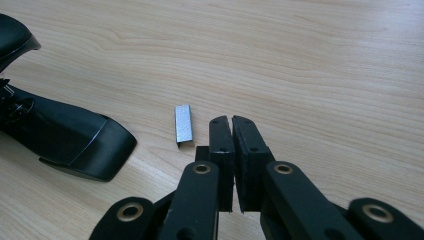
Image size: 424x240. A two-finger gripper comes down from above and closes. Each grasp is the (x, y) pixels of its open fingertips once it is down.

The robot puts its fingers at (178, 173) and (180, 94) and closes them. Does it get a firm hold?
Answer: Yes

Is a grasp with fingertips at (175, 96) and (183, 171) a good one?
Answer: Yes

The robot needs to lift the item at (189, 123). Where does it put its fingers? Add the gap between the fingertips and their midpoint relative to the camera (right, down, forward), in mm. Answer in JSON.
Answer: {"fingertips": [[163, 131], [206, 124]], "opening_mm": 35, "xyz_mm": [-21, 7, 175]}

